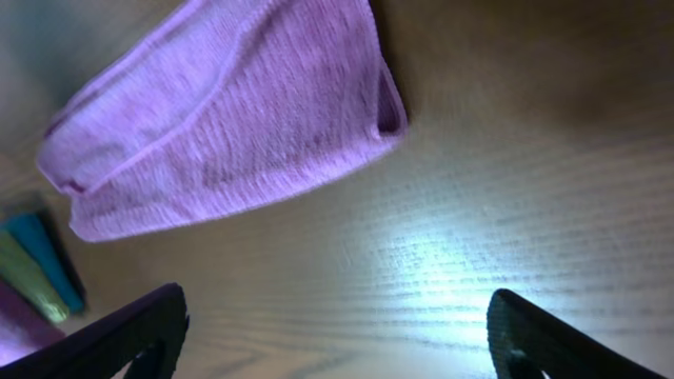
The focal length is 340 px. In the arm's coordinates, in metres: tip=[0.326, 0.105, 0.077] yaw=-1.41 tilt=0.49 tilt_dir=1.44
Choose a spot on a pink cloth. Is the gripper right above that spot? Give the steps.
Pink cloth: pixel (246, 106)
Where the gripper would land: (416, 211)
Offset right in the picture: about -0.101 m
Offset up in the picture: about 0.048 m
Picture right, in the arm's axes = (cos(yaw), sin(yaw)) = (cos(-1.41), sin(-1.41)) = (0.160, -0.987)
Picture up, in the arm's axes = (-sin(yaw), cos(yaw)) = (0.987, 0.160)
Move = offset right * picture right + offset up * picture up = -0.101 * (0.160, -0.987) + 0.048 * (0.987, 0.160) = (0.031, 0.107) m
Target = tip + move = (0.326, 0.105) + (0.031, 0.107) = (0.357, 0.212) m
Distance to move = sqrt(0.031^2 + 0.107^2) = 0.111 m
Lined up (within 0.02 m)? 0.111 >= 0.02, so no
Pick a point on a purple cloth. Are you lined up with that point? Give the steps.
Purple cloth: pixel (28, 333)
Where the gripper would land: (416, 211)
Offset right in the picture: about -0.370 m
Offset up in the picture: about -0.182 m
Picture right, in the arm's axes = (cos(yaw), sin(yaw)) = (cos(-1.41), sin(-1.41)) = (0.160, -0.987)
Picture up, in the arm's axes = (-sin(yaw), cos(yaw)) = (0.987, 0.160)
Move = offset right * picture right + offset up * picture up = -0.370 * (0.160, -0.987) + (-0.182) * (0.987, 0.160) = (-0.239, 0.336) m
Target = tip + move = (0.326, 0.105) + (-0.239, 0.336) = (0.087, 0.441) m
Distance to move = sqrt((-0.239)^2 + 0.336^2) = 0.412 m
Lined up (within 0.02 m)? 0.412 >= 0.02, so no
